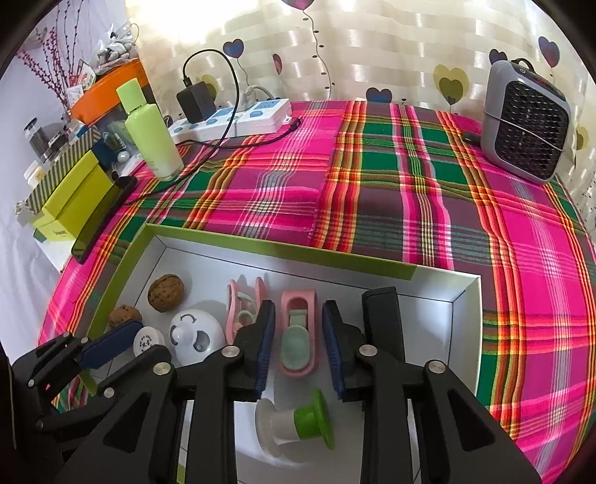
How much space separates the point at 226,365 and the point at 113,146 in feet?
1.95

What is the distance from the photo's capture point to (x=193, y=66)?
1.104 ft

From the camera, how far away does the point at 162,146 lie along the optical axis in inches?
9.23

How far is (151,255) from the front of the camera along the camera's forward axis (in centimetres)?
17.5

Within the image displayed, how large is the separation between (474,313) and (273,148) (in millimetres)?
255

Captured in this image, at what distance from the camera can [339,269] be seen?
0.12m

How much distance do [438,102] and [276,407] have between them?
0.47 metres

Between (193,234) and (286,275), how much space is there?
71 millimetres

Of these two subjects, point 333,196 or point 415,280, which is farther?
point 333,196

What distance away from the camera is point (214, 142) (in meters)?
0.30

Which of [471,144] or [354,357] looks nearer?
[354,357]

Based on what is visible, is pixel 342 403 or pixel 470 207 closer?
pixel 342 403

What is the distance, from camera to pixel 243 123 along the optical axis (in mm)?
274

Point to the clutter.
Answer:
(38,139)

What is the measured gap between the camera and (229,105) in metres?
0.41

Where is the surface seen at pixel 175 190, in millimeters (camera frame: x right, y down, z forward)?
(-148, -73, 248)

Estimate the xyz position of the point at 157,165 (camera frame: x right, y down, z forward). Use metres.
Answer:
(-0.182, -0.111, 0.247)

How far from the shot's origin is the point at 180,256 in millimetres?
181
